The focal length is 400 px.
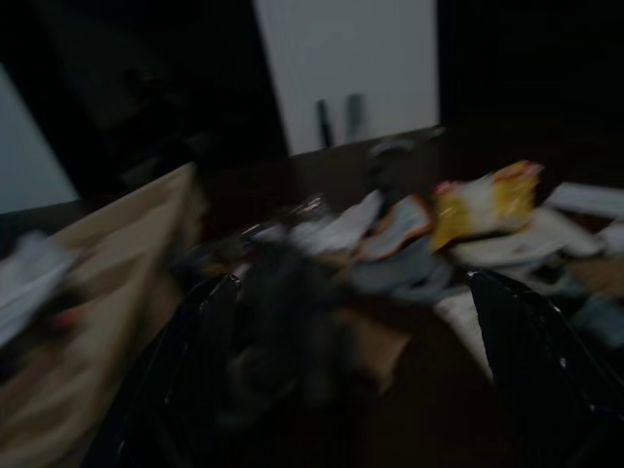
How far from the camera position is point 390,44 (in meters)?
0.810

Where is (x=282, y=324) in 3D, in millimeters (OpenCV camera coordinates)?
(-21, 63, 270)

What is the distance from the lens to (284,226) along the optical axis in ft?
1.611

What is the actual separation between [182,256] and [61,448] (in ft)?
0.614

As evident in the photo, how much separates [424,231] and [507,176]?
0.108 m

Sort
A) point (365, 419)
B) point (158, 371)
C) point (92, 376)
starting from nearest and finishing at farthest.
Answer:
1. point (158, 371)
2. point (92, 376)
3. point (365, 419)

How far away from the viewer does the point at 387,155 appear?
0.706 metres

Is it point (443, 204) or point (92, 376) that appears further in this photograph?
point (443, 204)

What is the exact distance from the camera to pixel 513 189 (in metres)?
0.412

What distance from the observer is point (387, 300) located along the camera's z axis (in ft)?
1.199

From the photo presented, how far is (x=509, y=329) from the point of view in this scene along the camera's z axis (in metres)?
0.090

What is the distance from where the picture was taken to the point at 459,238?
421 millimetres

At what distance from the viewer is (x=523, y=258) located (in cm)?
35.8

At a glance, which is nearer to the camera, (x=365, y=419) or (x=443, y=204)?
(x=365, y=419)

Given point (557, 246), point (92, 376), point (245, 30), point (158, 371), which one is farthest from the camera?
point (245, 30)

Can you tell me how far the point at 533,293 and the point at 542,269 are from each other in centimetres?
30.4

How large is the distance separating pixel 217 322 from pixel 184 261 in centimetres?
26.1

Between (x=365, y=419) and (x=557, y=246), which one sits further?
(x=557, y=246)

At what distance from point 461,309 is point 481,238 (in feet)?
0.359

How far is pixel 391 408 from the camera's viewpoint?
271 mm

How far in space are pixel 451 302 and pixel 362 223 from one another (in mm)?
141

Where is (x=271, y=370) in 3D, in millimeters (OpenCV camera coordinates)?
(-28, 95, 272)

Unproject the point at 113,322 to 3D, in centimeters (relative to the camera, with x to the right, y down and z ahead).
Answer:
(-11.4, 5.3, 22.8)
